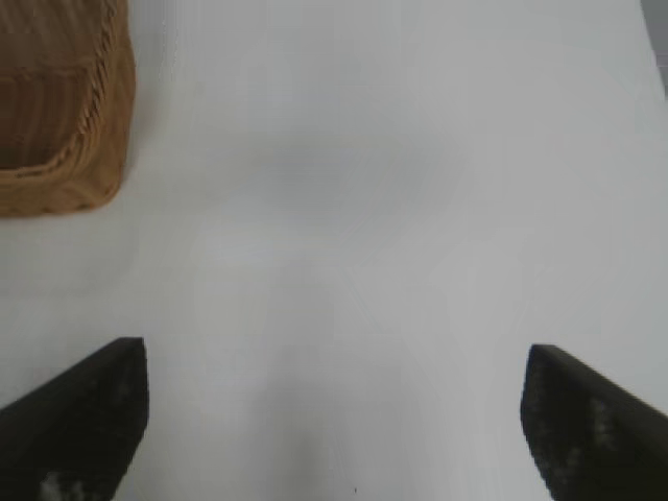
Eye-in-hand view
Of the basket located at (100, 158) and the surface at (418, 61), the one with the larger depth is the surface at (418, 61).
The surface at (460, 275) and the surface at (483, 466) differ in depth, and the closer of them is the surface at (483, 466).
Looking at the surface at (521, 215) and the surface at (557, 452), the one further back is the surface at (521, 215).
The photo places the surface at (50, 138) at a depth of 414 millimeters.
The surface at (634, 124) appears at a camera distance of 427 millimeters.
